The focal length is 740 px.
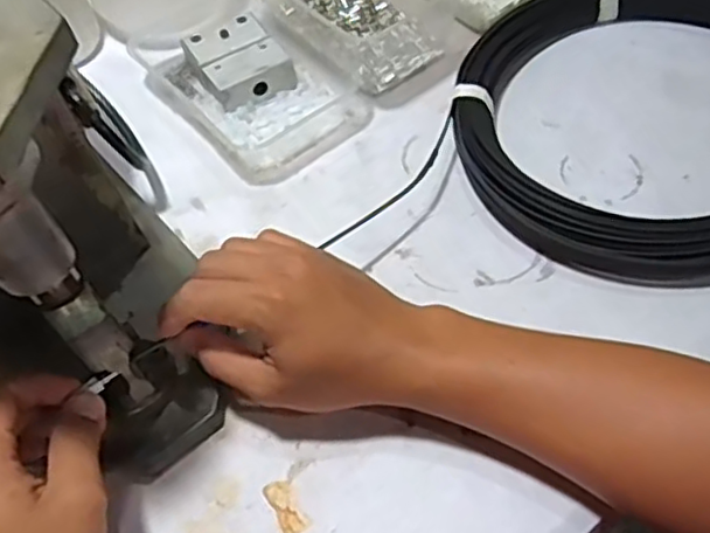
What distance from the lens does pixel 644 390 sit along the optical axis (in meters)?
0.354

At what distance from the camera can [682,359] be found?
14.48 inches

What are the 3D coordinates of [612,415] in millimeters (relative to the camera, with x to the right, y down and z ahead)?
(127, 74, 351)

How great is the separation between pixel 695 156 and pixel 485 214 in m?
0.162

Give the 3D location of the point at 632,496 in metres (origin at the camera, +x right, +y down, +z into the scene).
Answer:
(0.136, 0.112, 0.346)

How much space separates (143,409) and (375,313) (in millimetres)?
147

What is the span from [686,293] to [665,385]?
0.115 meters

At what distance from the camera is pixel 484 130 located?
53.0cm

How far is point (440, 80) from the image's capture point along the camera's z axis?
600 mm

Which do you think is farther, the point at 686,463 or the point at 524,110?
the point at 524,110

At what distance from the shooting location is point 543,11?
0.582 meters

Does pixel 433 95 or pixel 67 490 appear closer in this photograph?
pixel 67 490

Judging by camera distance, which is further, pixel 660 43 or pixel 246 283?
pixel 660 43

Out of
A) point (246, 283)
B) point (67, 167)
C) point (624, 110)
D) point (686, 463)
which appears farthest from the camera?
point (624, 110)

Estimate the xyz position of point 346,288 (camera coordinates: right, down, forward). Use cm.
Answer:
(-0.3, 1.2, 39.6)

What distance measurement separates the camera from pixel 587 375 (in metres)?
0.363

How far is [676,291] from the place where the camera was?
449 millimetres

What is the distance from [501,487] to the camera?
396mm

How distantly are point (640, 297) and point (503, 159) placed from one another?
0.446 ft

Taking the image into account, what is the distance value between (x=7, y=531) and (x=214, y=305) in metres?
0.131

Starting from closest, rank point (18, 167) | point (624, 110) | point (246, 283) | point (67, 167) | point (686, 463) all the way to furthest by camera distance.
point (18, 167), point (686, 463), point (246, 283), point (67, 167), point (624, 110)

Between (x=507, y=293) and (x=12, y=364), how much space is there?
12.24 inches

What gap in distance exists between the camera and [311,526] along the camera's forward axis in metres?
0.404
